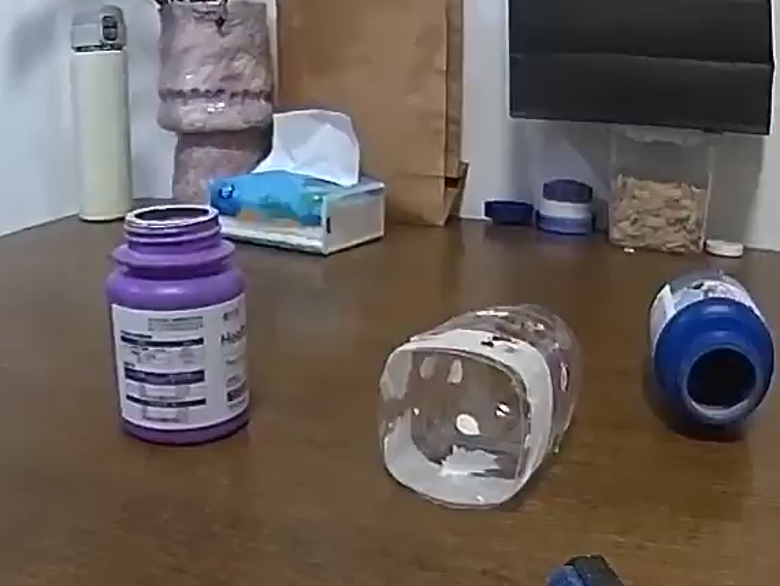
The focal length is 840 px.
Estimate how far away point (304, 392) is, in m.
0.432
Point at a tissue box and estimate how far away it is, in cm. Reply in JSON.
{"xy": [299, 199], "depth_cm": 72.7}
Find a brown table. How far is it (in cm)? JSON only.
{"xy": [285, 581], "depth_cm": 27.5}
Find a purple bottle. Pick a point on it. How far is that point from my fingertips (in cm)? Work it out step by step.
Where the fingertips would meet: pixel (278, 566), depth ≈ 12.9 cm
Purple bottle: pixel (177, 326), depth ≈ 35.3 cm
Forward = object depth - fingertip depth = 35.3 - 12.9 = 22.4 cm
Right of the fingertips ≈ -4.1 cm
Down from the fingertips ≈ -4.0 cm
Total distance = √(forward² + right² + down²) = √(22.4² + (-4.1)² + (-4.0)²) = 23.1 cm
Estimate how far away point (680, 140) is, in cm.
70.4
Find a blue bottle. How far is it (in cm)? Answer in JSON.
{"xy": [710, 351], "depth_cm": 36.1}
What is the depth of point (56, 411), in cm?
41.5
